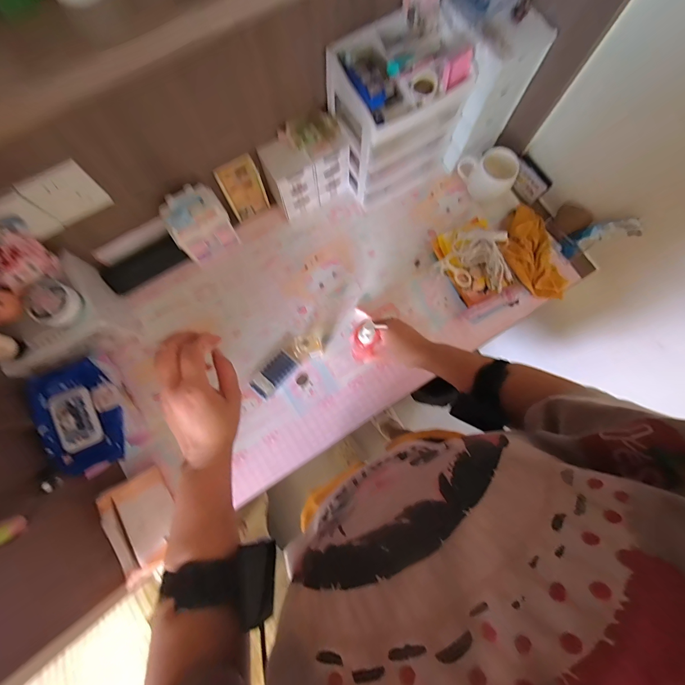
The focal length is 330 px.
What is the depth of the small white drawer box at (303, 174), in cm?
69.7
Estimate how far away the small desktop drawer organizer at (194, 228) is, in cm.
66.7
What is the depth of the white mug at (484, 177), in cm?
73.6
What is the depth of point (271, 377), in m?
0.66
